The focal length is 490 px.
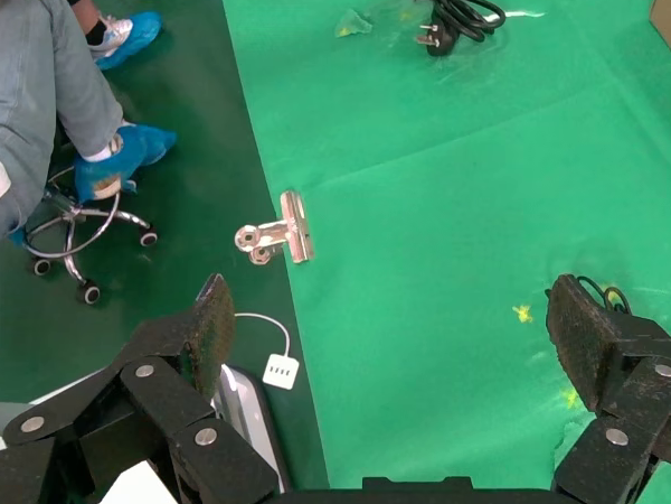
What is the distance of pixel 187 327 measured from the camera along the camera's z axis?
0.119 metres

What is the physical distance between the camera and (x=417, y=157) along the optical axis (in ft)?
1.489

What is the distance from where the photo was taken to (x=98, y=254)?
1.473 meters

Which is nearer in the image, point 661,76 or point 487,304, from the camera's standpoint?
point 487,304

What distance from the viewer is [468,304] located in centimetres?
38.7

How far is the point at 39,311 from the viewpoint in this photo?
1443 millimetres

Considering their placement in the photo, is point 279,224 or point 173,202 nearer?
point 279,224

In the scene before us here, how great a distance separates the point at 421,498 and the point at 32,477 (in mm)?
60

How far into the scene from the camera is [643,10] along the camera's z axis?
459 millimetres

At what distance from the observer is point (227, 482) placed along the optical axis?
74 millimetres

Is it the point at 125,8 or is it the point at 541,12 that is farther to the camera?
the point at 125,8

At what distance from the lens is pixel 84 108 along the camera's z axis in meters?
1.157

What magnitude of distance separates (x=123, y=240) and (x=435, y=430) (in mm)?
1333

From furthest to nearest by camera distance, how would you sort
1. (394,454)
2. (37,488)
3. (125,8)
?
(125,8), (394,454), (37,488)

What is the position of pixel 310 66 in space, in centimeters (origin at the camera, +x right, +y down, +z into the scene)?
(-2.7, -20.0, 53.0)

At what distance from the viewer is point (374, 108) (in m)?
0.488

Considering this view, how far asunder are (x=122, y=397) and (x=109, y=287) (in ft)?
4.744

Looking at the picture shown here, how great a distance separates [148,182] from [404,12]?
3.980 ft

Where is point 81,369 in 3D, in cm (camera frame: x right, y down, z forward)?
(-68.1, 31.4, 132.9)

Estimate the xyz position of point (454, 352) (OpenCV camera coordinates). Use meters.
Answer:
(0.093, 0.078, 0.374)

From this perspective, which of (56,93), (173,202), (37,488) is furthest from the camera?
(173,202)

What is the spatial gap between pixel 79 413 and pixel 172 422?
19 mm

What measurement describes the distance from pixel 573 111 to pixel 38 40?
1.012 m
